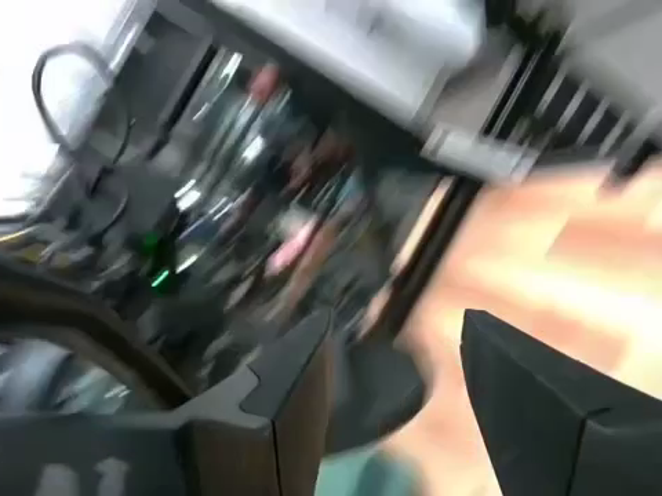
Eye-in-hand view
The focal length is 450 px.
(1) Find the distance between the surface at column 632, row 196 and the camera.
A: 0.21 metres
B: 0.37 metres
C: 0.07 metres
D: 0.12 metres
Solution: B
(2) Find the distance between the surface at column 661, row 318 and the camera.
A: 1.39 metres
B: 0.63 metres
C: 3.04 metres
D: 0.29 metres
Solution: D
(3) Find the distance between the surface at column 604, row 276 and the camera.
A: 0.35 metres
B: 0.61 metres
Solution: A
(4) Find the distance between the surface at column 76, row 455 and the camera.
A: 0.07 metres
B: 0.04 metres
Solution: B
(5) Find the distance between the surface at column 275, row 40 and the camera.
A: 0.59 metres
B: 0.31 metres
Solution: A
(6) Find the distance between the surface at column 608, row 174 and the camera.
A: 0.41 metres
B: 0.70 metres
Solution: A
